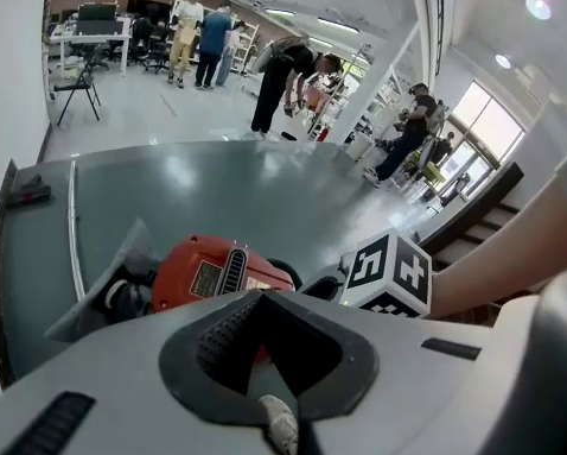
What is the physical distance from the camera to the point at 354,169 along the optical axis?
2.430m

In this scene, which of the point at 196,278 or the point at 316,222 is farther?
the point at 316,222

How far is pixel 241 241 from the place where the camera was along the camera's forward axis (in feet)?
2.786

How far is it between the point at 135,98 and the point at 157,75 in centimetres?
159.1

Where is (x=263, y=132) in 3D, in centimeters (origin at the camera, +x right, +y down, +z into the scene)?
(-25.5, -133.4, 228.3)

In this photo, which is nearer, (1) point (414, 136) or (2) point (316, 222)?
(2) point (316, 222)

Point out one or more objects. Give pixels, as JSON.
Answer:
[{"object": "vacuum", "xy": [218, 273]}]

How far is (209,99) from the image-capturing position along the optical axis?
8.250ft

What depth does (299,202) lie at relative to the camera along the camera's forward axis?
1.275m

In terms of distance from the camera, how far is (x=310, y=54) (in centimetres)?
133.0

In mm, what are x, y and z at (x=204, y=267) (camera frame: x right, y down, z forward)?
(-122, 66, 265)

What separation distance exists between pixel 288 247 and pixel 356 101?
9.073ft

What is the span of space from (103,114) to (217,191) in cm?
190.9

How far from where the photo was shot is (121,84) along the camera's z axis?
1.616m

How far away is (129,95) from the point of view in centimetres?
155.6

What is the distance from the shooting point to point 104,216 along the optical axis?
55.1cm

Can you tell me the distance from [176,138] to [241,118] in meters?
1.397
